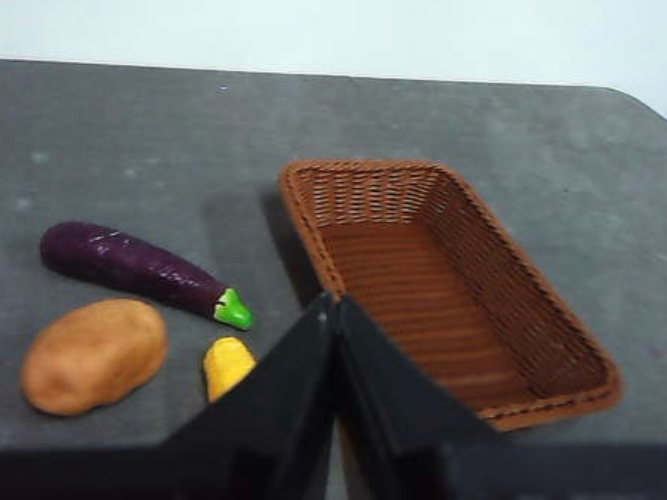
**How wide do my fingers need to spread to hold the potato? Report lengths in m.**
0.061 m

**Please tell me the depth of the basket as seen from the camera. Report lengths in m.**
0.659 m

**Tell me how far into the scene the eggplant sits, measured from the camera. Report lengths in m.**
0.499 m

